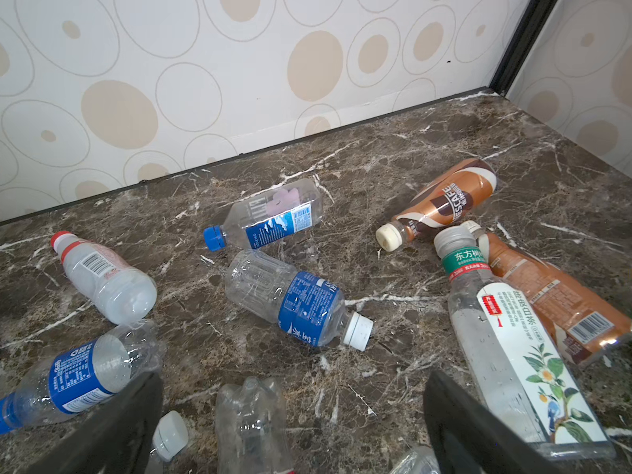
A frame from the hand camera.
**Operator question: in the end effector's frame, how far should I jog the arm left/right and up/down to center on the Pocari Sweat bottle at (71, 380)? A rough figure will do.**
0.20 m to the left and 0.13 m down

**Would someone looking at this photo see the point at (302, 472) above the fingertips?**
no

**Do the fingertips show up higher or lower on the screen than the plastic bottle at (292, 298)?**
lower

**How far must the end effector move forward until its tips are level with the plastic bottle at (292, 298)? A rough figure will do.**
approximately 0.15 m

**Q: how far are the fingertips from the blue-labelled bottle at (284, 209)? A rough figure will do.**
approximately 0.26 m

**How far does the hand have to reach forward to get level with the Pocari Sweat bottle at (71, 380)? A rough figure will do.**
approximately 0.10 m

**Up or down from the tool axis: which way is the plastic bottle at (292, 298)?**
down

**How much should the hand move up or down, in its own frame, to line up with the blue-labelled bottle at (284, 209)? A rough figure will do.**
0.04 m down

